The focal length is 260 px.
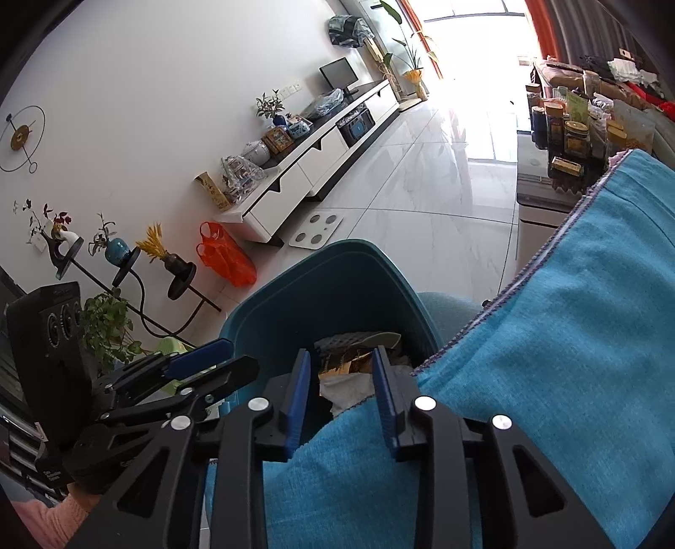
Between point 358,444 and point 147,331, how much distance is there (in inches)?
66.50

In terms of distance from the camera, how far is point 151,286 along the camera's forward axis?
1273 mm

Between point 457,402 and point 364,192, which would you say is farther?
point 364,192

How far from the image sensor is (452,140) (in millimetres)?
1523

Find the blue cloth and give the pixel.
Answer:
(569, 337)

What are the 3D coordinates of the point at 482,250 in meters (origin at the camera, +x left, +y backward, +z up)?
(-0.587, -0.944, 0.174)

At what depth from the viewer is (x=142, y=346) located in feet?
4.121

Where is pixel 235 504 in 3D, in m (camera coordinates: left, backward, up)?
(0.024, -0.041, -0.049)

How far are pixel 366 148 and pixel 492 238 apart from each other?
56.43 inches

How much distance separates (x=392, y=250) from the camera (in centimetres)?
116.1

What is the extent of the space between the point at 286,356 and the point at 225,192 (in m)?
1.522

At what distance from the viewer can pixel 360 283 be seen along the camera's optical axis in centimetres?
26.7

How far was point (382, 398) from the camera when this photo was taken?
89 millimetres

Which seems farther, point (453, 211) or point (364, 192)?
point (364, 192)

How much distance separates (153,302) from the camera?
1305mm

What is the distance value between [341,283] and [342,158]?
177.0 centimetres

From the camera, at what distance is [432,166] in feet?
4.662

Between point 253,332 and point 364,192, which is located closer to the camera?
point 253,332
